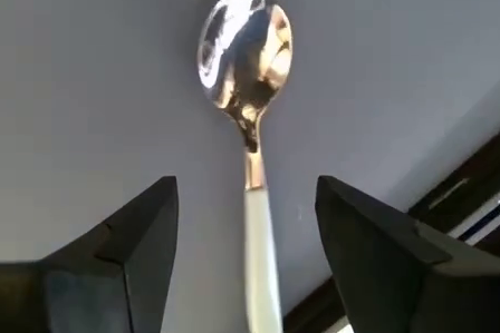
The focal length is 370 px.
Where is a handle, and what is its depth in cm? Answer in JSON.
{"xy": [260, 256], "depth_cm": 15.4}
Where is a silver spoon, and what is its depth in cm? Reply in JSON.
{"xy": [246, 39], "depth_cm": 11.7}
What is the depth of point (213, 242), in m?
0.164
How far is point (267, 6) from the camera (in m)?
0.115
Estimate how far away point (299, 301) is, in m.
0.190
